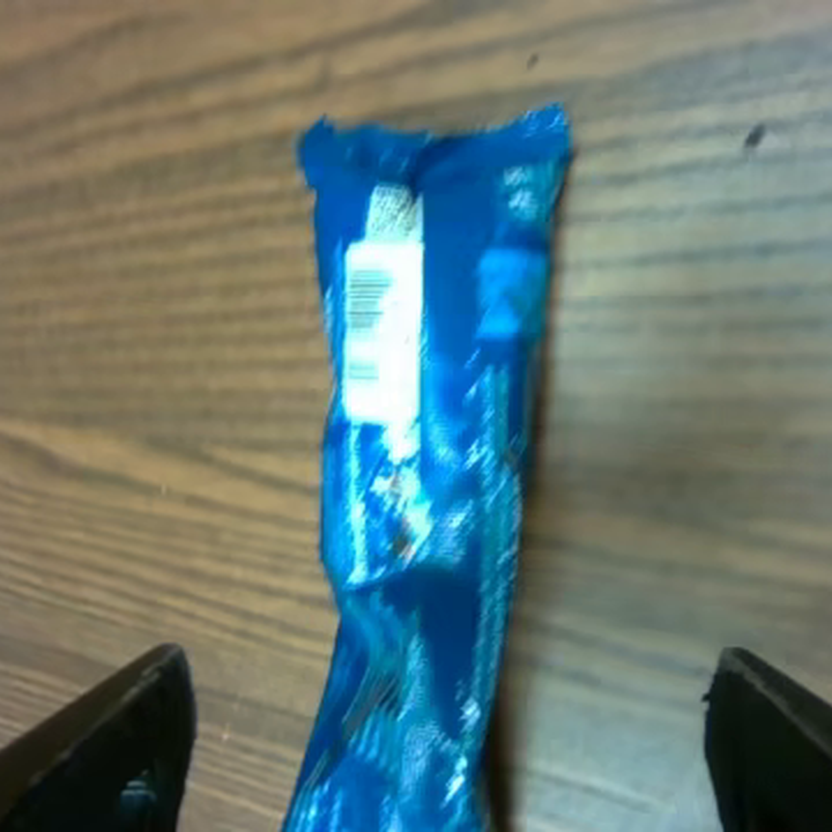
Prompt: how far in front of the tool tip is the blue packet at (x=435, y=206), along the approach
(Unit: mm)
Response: approximately 98 mm

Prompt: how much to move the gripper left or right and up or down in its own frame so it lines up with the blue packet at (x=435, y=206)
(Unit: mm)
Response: left by 3 mm, up by 44 mm

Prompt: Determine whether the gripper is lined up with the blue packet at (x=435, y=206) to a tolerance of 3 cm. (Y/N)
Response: N

